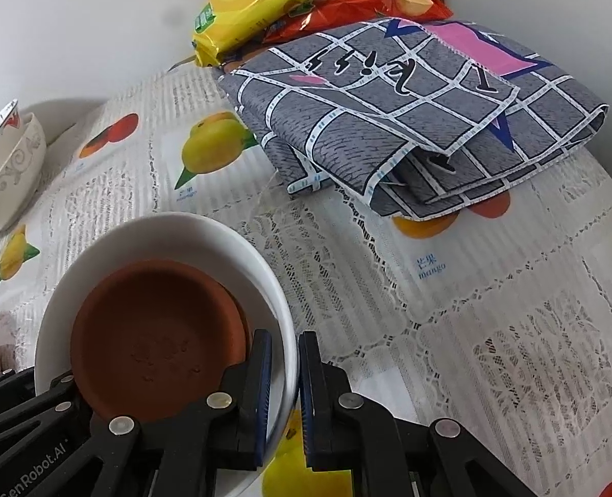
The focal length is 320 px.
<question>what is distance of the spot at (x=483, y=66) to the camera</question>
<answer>18.6 cm.</answer>
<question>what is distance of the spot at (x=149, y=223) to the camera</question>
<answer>12.6 cm.</answer>
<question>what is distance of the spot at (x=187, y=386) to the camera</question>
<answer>11.0 cm.</answer>
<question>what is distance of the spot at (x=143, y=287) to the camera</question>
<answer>11.8 cm.</answer>
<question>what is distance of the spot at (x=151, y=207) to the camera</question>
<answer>21.4 cm.</answer>
